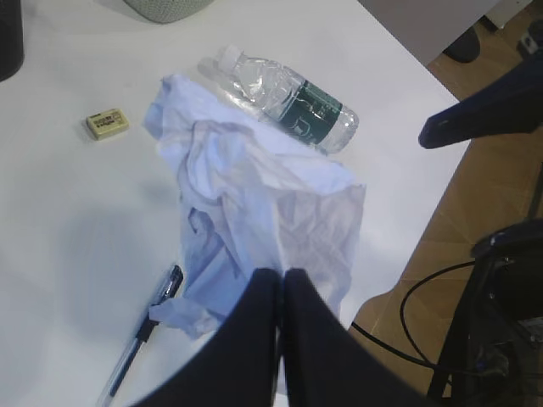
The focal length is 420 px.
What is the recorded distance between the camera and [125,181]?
39.3 cm

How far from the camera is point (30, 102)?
0.385m

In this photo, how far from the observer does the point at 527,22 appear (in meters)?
2.845

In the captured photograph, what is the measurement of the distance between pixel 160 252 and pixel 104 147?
11.4 cm

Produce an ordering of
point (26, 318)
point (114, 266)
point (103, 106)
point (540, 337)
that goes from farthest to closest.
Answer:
point (540, 337), point (103, 106), point (114, 266), point (26, 318)

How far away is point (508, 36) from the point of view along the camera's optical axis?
2.606 meters

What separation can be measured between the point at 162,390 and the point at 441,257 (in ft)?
5.354

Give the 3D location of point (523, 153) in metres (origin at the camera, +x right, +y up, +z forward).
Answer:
(1.254, 0.176, 2.106)

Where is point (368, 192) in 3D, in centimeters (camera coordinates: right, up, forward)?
(12.2, -0.5, 53.0)

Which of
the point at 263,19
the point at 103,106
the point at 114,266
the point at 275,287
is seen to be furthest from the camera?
the point at 263,19

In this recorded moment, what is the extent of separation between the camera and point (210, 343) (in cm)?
8.1

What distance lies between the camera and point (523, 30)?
2.751 meters

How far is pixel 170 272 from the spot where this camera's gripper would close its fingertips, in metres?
0.276

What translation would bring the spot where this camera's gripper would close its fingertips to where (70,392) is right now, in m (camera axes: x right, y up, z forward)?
(-0.149, -0.117, 0.187)

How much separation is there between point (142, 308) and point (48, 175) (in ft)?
0.461

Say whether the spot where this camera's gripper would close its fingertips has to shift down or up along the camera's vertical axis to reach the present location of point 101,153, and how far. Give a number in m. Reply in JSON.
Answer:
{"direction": "up", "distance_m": 0.065}

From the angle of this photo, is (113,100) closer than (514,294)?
Yes

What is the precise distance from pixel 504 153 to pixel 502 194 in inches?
10.26

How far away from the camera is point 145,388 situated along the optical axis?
0.330 metres

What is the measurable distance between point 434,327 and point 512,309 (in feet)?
3.288

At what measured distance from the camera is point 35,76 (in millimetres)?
398

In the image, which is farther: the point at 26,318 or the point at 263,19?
the point at 263,19

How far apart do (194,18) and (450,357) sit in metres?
0.510

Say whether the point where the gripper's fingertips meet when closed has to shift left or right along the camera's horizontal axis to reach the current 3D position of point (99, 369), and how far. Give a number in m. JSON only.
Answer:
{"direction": "left", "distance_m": 0.134}

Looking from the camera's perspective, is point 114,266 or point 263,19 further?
point 263,19

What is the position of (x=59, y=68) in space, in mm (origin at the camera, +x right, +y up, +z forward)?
(-208, 118, 412)

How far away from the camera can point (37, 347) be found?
1.018 ft
